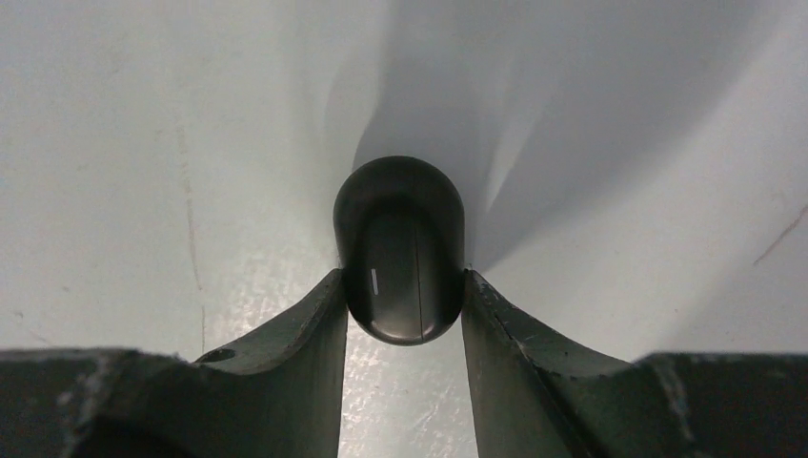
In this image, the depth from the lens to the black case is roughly 5 inches.
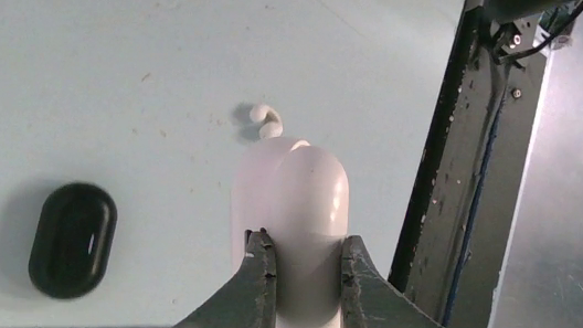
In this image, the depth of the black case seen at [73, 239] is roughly 10 inches.
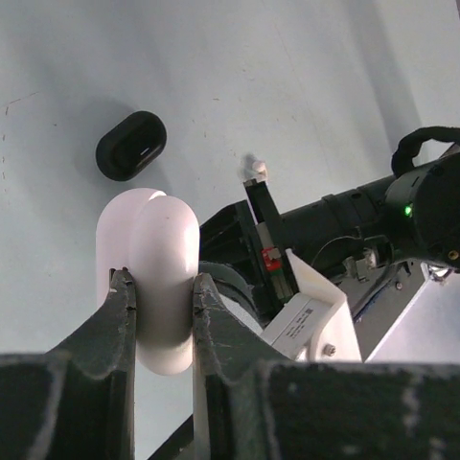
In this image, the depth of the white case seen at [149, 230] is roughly 5 inches.
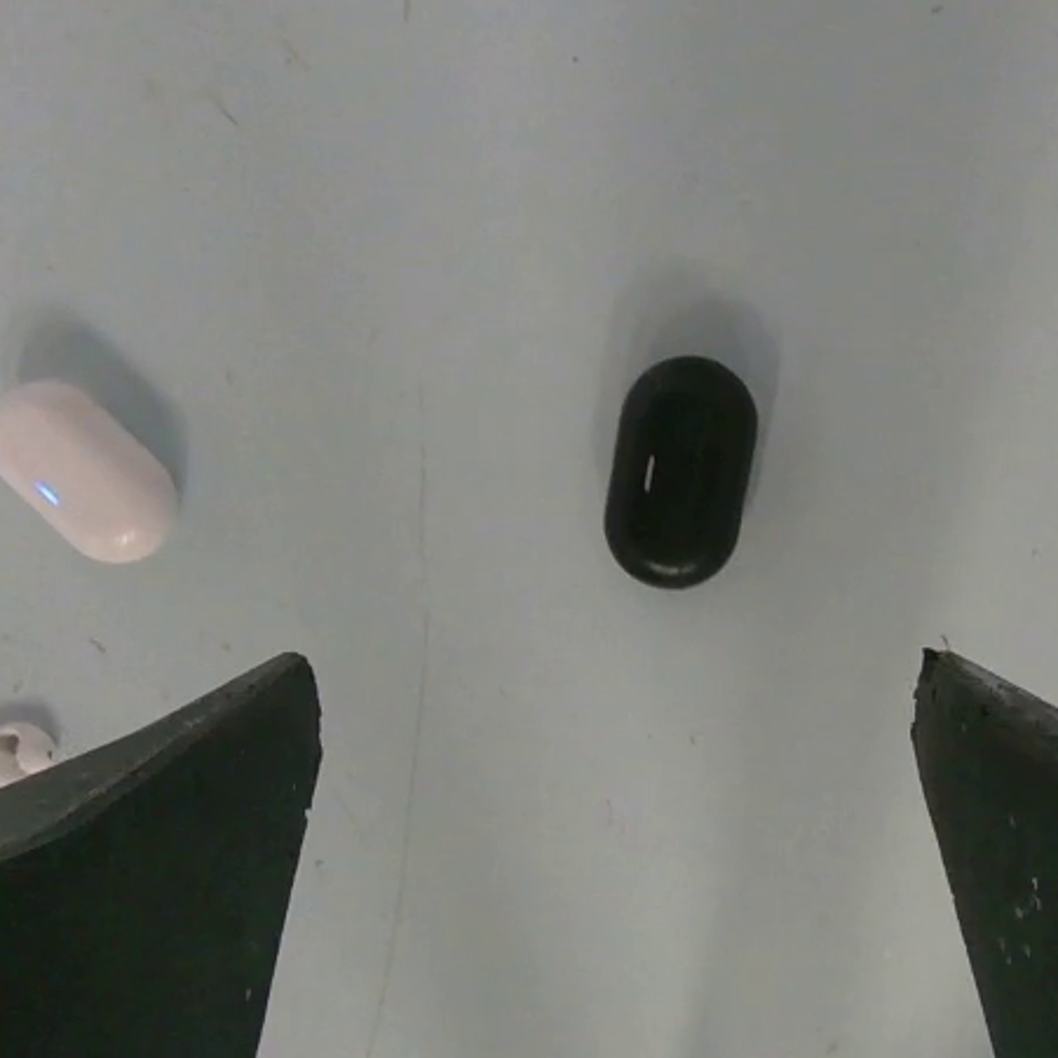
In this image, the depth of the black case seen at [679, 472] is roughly 11 inches.
